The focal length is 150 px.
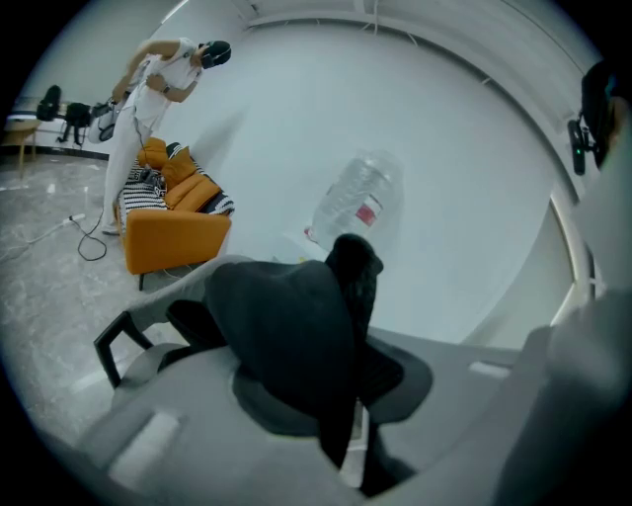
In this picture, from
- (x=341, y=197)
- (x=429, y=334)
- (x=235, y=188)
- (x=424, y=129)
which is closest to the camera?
(x=341, y=197)

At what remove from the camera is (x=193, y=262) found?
0.852 meters

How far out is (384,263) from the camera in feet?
2.562

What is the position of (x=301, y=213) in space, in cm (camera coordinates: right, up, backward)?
(-10.8, 22.4, -85.0)

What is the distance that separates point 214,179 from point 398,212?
4.350 feet

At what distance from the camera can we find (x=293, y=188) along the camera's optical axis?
0.843 metres

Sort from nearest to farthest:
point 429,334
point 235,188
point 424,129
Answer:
point 424,129 < point 429,334 < point 235,188

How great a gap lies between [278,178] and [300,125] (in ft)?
1.283

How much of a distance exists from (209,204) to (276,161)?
0.550 metres

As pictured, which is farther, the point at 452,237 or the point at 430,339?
the point at 430,339

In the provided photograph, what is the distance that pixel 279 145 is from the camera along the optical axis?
0.832 meters

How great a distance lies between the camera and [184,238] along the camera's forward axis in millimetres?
697

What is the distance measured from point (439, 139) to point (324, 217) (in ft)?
2.875

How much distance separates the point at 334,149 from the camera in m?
0.769

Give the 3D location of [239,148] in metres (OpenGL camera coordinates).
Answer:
(-0.597, 0.768, -0.895)

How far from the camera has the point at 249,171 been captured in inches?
35.26

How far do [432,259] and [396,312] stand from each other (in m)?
0.370

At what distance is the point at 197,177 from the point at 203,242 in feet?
1.680

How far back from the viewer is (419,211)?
0.707 meters

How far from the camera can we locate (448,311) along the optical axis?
0.719 metres

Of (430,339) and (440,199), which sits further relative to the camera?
(430,339)

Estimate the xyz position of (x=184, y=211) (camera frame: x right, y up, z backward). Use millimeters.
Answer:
(-772, 230, -660)
